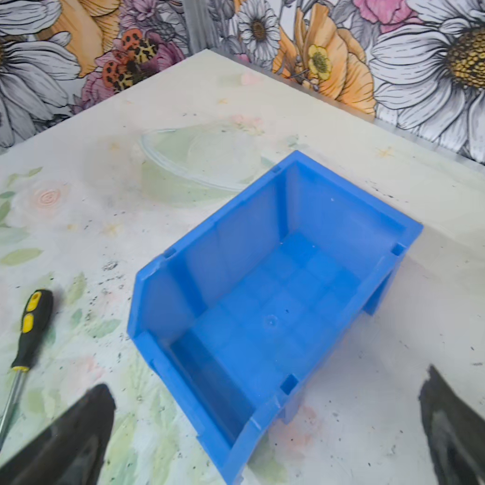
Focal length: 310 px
Measured along the approach axis, the fingertips are short of the screwdriver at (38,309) by 21.3cm.
The left-right offset of the screwdriver with respect to the end effector is 25.5cm left.
